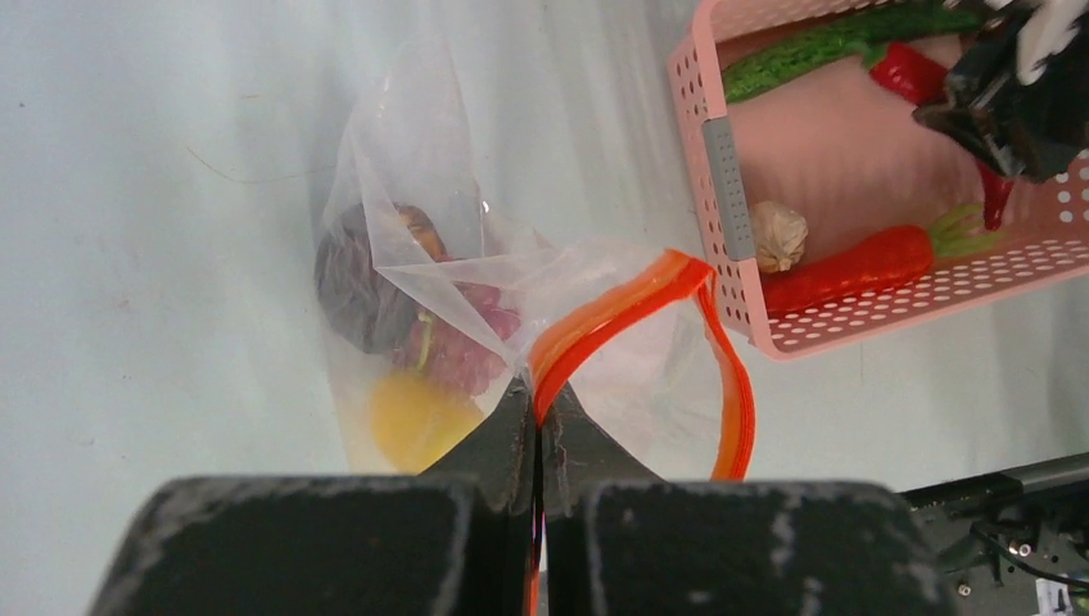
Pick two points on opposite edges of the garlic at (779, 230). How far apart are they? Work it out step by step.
Real size ≈ 4.6 cm
Opposite edges: (776, 202), (785, 270)
Size in pixels = √((785 − 776)² + (270 − 202)²) = 69 px
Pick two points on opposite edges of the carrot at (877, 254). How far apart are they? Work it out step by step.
Real size ≈ 3.7 cm
Opposite edges: (871, 236), (888, 288)
Size in pixels = √((888 − 871)² + (288 − 236)²) = 55 px
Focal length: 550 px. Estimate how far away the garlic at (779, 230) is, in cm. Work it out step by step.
Depth = focal length × real size / size in pixels = 550 × 4.6 / 69 = 36.7 cm
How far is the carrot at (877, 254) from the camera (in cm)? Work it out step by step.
Depth = focal length × real size / size in pixels = 550 × 3.7 / 55 = 37.0 cm
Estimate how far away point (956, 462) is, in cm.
44.2
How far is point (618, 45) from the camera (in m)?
0.369
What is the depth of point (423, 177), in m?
0.362
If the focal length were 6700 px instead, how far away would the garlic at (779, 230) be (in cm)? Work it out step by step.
Depth = focal length × real size / size in pixels = 6700 × 4.6 / 69 = 446.7 cm
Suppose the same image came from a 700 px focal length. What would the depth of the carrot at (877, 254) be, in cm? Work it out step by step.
Depth = focal length × real size / size in pixels = 700 × 3.7 / 55 = 47.1 cm
